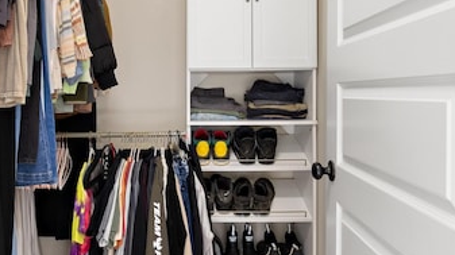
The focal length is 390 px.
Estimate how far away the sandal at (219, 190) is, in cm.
209.6
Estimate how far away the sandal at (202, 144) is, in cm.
206.8
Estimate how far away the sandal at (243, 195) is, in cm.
208.2
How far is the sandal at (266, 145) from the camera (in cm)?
209.2
